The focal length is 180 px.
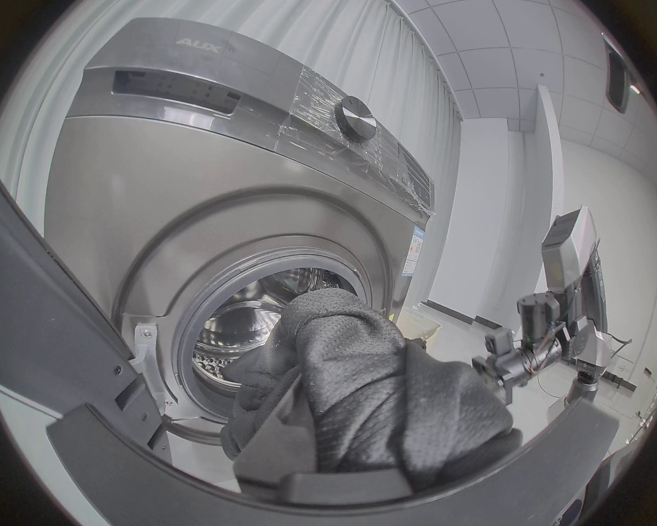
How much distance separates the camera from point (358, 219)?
9.67 inches

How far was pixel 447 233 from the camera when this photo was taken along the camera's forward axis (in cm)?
210.8

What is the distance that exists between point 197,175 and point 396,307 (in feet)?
1.410

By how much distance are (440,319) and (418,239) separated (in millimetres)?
2042

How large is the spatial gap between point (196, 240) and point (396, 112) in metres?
1.467

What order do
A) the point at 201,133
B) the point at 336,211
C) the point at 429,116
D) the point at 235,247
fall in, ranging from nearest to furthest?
the point at 201,133
the point at 235,247
the point at 336,211
the point at 429,116

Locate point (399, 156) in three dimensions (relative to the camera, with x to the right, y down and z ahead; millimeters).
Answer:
(117, -176, 259)

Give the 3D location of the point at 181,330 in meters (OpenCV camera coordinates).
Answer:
(-0.147, 0.067, 0.143)

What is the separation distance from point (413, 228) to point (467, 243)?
2279mm

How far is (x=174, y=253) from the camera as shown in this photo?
0.127 meters

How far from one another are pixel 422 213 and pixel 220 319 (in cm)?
59.0

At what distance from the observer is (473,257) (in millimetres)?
1908

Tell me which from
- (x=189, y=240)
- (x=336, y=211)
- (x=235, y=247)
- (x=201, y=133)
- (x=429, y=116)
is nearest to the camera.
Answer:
(x=201, y=133)

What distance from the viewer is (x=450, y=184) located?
1838 millimetres

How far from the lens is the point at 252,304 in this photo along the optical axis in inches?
19.09

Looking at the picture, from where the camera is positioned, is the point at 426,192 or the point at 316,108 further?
the point at 426,192

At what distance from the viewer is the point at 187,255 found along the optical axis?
13.6 cm

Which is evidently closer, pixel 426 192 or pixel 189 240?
pixel 189 240

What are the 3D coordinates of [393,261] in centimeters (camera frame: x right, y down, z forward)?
(12.3, -0.3, 32.9)

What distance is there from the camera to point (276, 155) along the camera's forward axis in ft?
0.489

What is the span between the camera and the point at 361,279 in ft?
0.944

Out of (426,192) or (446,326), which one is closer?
(426,192)

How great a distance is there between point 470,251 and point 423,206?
227.9 cm
